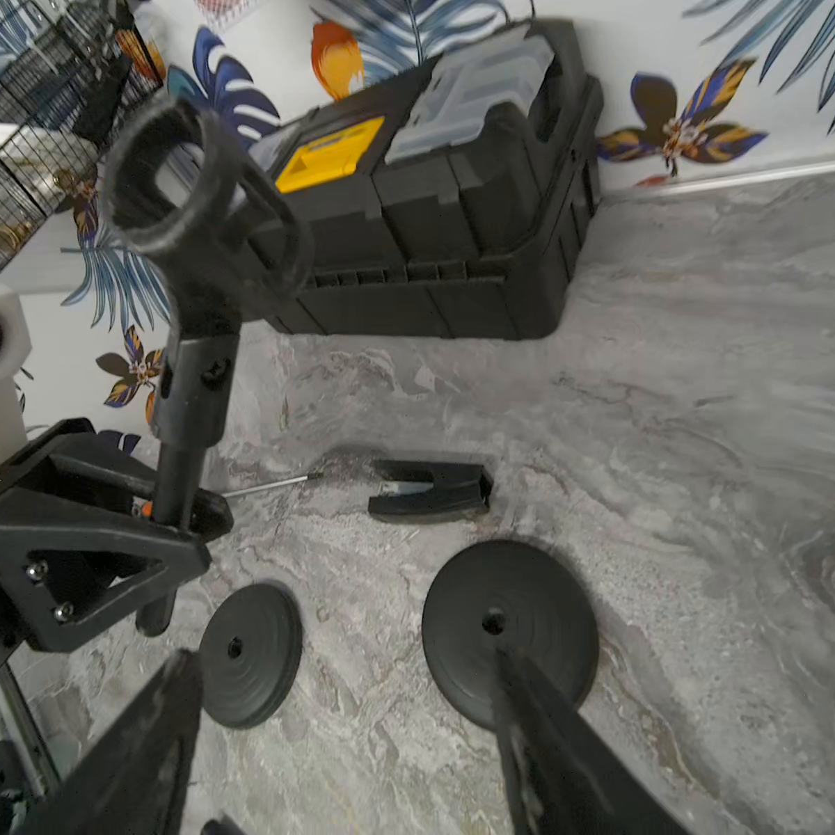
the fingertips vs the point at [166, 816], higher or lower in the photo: higher
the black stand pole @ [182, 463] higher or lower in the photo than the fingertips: higher
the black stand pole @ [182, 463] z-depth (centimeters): 16.6
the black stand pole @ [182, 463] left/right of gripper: left
